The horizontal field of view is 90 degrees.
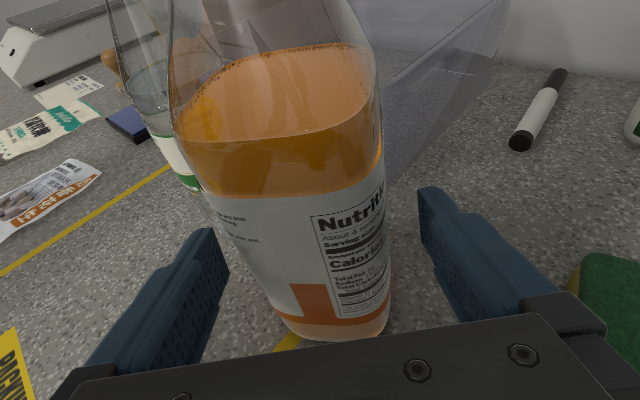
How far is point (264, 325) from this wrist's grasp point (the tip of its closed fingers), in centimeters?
10.4

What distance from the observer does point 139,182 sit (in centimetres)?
37.2

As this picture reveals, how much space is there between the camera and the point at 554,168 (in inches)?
10.67

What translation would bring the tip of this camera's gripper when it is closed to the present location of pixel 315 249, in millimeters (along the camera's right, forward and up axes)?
(-1, -24, -4)

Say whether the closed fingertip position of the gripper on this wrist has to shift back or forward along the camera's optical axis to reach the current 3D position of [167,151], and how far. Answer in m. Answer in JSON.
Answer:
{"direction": "forward", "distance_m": 0.060}

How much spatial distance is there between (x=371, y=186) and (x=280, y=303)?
9.2cm

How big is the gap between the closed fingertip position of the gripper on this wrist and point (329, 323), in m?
0.059

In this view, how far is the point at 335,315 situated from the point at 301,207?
84 mm

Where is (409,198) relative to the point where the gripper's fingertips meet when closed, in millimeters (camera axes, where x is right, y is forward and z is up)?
(78, 125, 17)

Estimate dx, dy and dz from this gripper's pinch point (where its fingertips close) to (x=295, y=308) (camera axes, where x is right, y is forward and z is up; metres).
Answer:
(-0.012, 0.018, -0.042)

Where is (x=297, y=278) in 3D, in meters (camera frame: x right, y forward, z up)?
(-0.010, 0.147, -0.036)

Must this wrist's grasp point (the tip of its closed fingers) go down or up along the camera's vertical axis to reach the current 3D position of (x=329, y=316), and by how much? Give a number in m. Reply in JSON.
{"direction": "down", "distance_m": 0.046}

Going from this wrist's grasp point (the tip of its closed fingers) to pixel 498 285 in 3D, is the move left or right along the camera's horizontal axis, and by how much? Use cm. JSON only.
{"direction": "right", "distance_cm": 4.7}

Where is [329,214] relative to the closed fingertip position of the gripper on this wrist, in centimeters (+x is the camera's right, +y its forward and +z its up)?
(0.4, -3.9, 1.1)

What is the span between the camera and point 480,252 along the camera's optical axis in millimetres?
95

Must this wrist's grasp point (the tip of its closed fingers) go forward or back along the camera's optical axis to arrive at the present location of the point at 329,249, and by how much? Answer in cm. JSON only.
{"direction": "back", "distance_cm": 2.5}

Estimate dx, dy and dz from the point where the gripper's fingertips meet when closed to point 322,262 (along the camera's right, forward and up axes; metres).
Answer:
(0.002, -0.018, -0.010)

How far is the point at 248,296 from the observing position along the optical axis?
239mm

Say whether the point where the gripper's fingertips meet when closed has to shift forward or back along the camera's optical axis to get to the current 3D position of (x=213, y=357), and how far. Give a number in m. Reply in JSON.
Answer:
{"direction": "forward", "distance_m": 0.058}

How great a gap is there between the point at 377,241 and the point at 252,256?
0.180 feet
